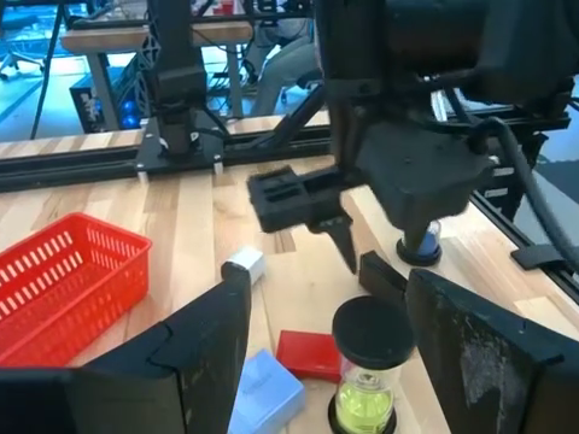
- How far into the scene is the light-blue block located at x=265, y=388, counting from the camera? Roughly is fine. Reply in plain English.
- Approximately 26 centimetres.
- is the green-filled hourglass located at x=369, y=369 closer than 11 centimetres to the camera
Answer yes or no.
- No
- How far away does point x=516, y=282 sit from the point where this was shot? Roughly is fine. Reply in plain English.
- 37 centimetres.
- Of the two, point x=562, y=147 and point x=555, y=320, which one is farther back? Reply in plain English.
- That's point x=562, y=147.
